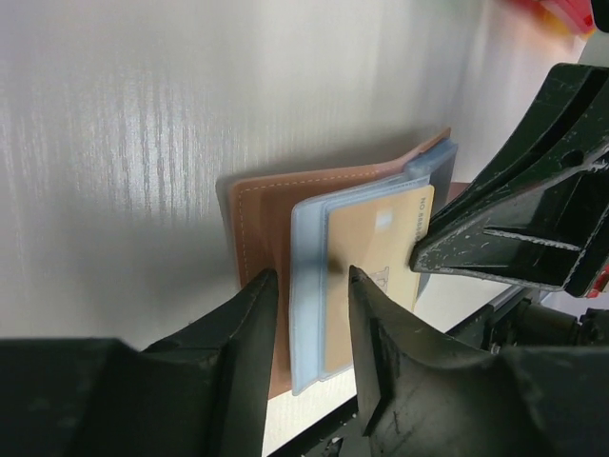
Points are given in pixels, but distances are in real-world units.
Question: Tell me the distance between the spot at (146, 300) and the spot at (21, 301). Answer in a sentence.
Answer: The Euclidean distance from the spot at (146, 300) to the spot at (21, 301) measures 34 mm.

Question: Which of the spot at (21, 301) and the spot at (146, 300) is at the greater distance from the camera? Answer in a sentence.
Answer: In this photo, of the spot at (21, 301) and the spot at (146, 300), the more distant one is the spot at (146, 300).

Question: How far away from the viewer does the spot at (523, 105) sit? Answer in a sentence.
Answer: The camera is separated from the spot at (523, 105) by 346 mm.

